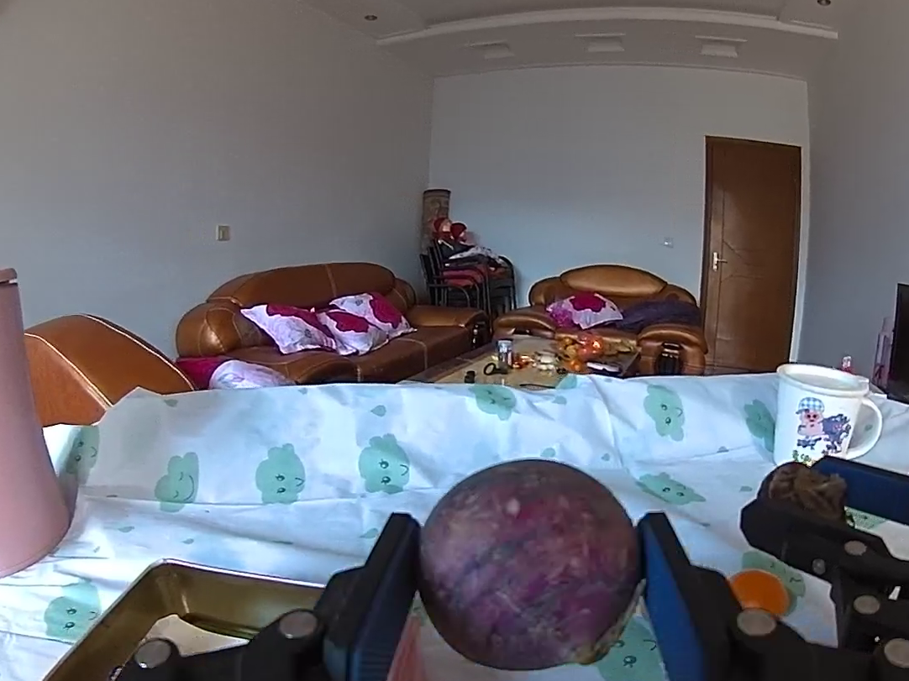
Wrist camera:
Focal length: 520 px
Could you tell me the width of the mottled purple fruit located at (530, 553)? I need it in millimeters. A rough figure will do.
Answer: Best guess: 45 millimetres.
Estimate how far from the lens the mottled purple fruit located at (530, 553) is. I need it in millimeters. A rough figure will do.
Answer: The mottled purple fruit located at (530, 553) sits about 93 millimetres away.
